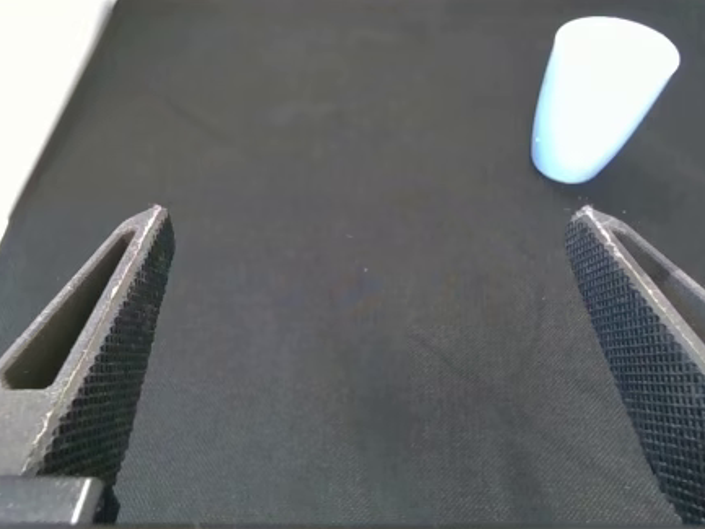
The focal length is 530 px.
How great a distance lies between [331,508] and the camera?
269 millimetres

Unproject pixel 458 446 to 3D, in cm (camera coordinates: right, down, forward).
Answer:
(5.7, 9.9, 29.1)

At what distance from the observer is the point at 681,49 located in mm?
540

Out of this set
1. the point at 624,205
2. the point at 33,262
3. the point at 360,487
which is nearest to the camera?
the point at 360,487

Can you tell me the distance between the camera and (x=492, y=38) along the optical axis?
1.796ft

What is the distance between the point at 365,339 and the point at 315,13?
0.41 m

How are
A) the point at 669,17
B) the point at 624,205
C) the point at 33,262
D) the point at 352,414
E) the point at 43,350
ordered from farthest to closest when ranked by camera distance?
1. the point at 669,17
2. the point at 624,205
3. the point at 33,262
4. the point at 352,414
5. the point at 43,350

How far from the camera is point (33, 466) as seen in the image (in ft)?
0.21

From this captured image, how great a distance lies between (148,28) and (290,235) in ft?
1.13

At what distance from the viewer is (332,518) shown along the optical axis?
266 mm

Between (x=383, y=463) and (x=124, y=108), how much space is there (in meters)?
0.38

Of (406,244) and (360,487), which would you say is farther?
(406,244)

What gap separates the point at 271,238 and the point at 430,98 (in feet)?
0.70

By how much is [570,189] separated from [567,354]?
5.66 inches

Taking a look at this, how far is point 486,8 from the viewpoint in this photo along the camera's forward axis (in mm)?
584

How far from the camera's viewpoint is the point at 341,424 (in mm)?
295

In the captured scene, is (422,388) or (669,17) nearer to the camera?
(422,388)

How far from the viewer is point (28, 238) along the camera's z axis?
364 millimetres

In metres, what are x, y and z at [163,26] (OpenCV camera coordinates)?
(-0.207, -0.260, 0.555)

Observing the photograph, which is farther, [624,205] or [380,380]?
[624,205]

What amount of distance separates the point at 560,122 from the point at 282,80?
0.837 feet

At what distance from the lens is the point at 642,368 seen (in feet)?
0.32

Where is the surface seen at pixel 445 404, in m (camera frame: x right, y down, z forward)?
(0.052, 0.080, 0.305)
